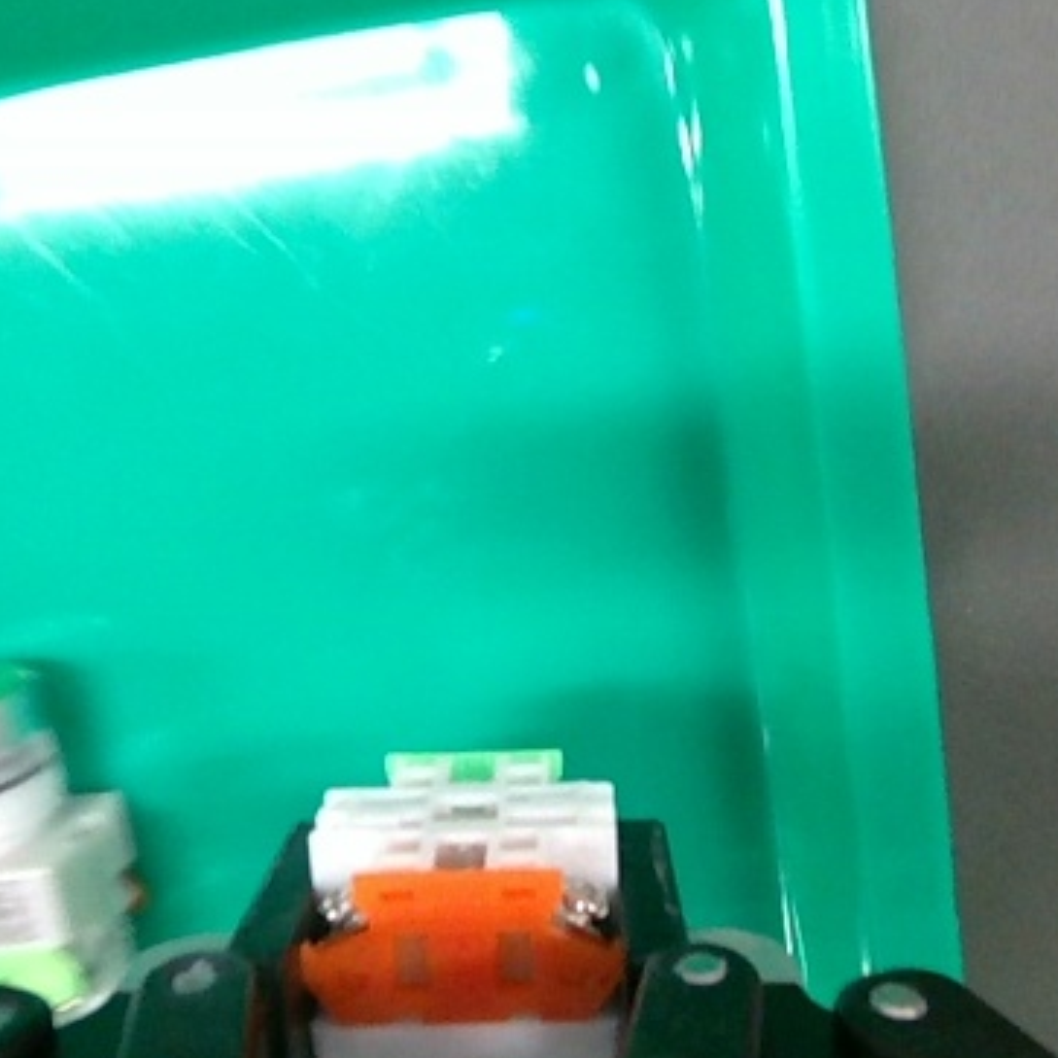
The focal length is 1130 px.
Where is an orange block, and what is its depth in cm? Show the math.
Position in the image: (461, 945)
Endpoints: (301, 950), (615, 941)
Size in pixels = √((615 - 301)² + (950 - 941)²) = 314 px
Physical size ≈ 3.6 cm
Distance from the camera = focal length · physical size / size in pixels = 1130 · 3.6 / 314 = 13.0 cm
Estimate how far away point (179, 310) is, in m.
0.191
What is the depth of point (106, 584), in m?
0.202
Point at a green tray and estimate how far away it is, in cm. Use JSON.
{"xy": [272, 275], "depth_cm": 19.0}
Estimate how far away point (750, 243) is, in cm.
17.3
